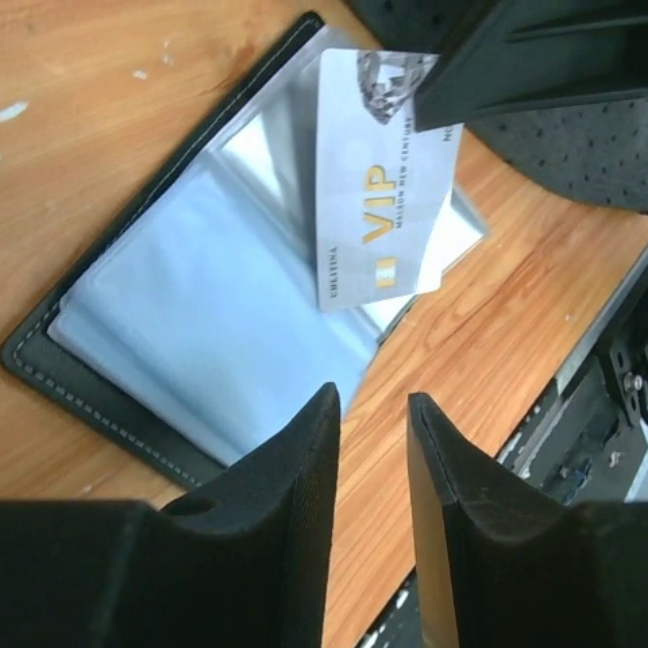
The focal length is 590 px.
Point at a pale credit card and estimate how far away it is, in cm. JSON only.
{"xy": [385, 165], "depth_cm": 20.0}
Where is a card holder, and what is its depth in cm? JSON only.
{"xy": [242, 155], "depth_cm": 18.6}
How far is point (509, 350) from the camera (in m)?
0.302
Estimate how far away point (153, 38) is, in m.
0.173
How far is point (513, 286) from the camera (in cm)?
30.5
